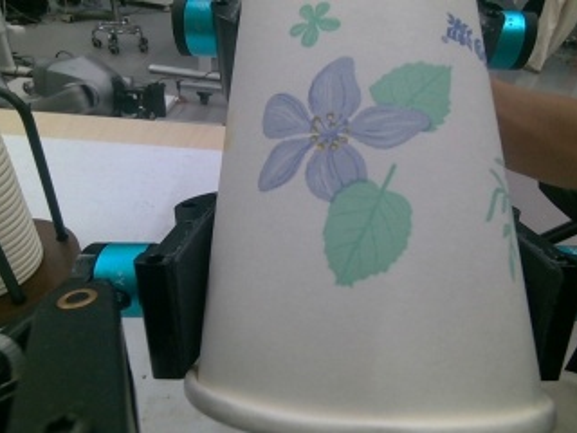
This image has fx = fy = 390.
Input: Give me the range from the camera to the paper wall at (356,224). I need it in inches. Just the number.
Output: 2.3
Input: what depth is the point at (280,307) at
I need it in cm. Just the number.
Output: 6.1
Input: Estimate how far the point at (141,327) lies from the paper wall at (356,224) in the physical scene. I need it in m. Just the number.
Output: 0.251
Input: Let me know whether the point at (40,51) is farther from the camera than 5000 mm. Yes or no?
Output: No.
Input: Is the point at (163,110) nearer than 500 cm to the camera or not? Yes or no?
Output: Yes.
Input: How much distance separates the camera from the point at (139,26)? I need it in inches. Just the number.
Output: 134.3
